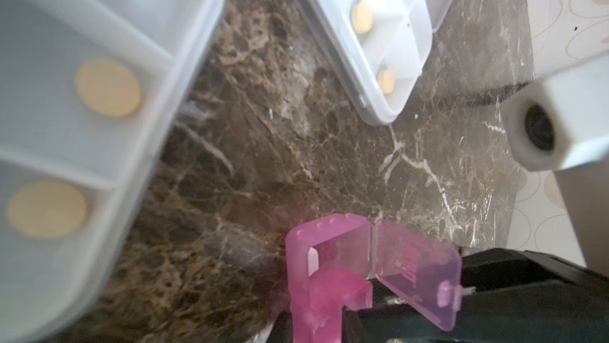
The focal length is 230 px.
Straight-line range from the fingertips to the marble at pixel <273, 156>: 67mm.
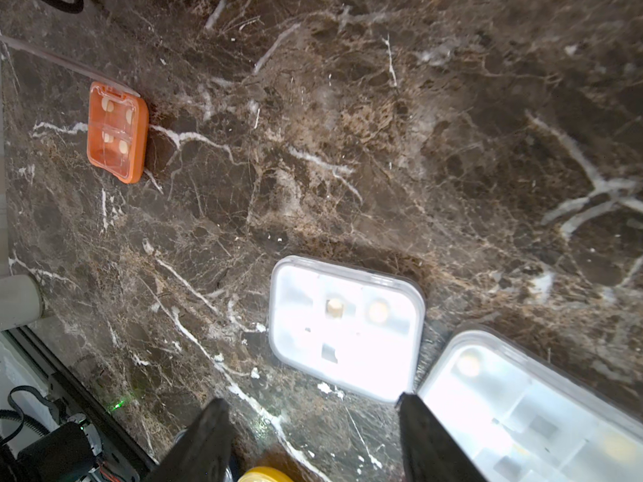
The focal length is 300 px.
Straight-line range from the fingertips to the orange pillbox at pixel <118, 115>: 275mm.
